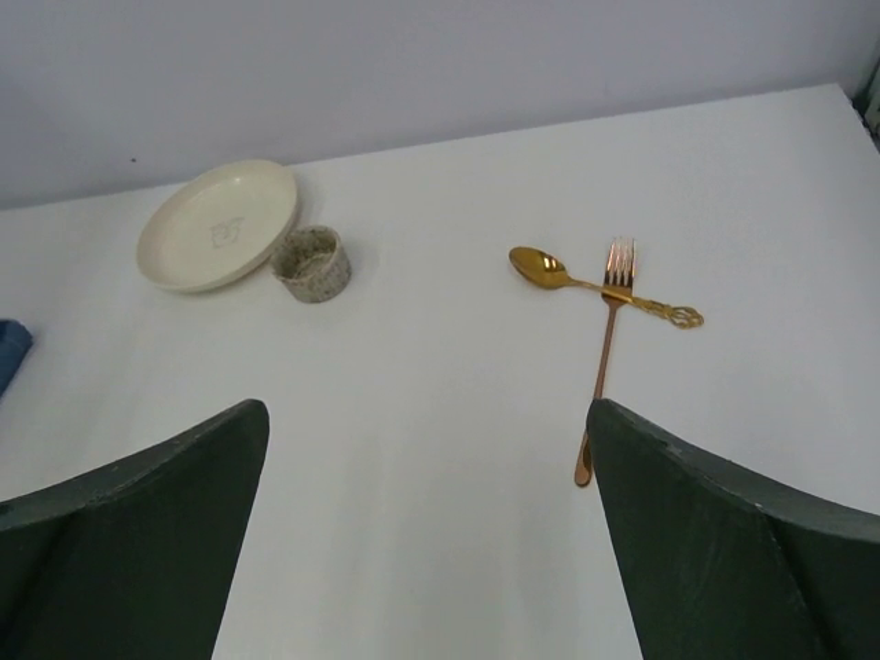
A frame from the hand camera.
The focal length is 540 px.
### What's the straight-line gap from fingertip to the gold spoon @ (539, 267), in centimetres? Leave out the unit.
32.9

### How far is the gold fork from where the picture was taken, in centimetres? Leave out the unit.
45.7

